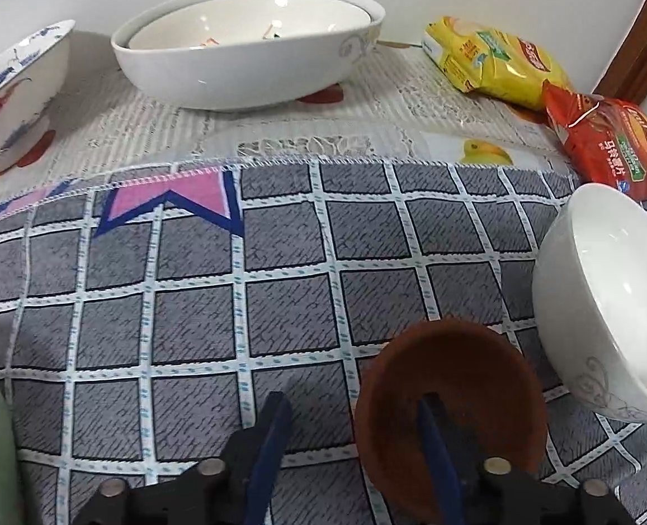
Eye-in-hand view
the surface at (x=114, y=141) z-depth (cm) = 20
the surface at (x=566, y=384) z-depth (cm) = 11
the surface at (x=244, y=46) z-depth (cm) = 15
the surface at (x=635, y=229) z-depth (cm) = 13
